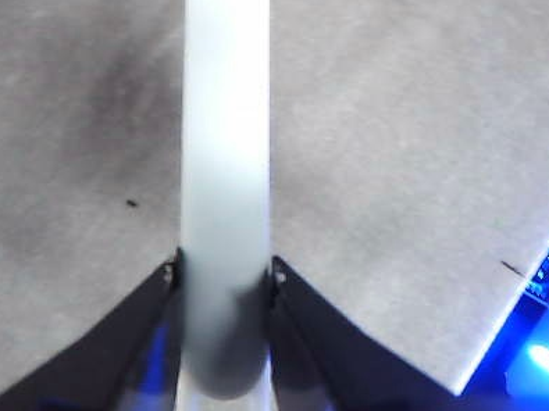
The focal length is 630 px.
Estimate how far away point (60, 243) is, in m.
0.279
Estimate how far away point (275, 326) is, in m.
0.114
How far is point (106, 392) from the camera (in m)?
0.080
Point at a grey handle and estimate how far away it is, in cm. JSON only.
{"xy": [225, 95], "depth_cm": 11.7}
